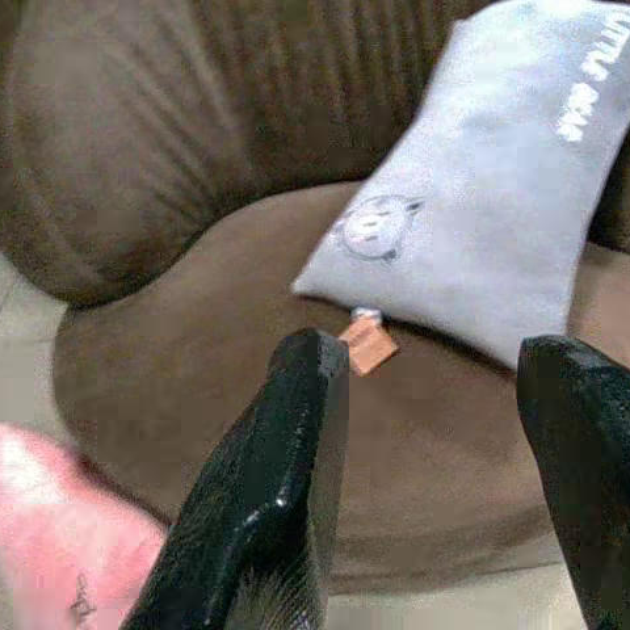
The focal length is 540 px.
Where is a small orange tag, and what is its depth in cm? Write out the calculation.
Pixel: (368, 341)
Opposite edges: (351, 325), (380, 364)
Apparent size = √((380 − 351)² + (364 − 325)²) = 49 px
Physical size ≈ 4.7 cm
Depth = focal length × physical size / apparent size = 540 × 4.7 / 49 = 51.8 cm
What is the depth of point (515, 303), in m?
0.458
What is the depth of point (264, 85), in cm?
68.6
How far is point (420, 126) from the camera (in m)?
0.551
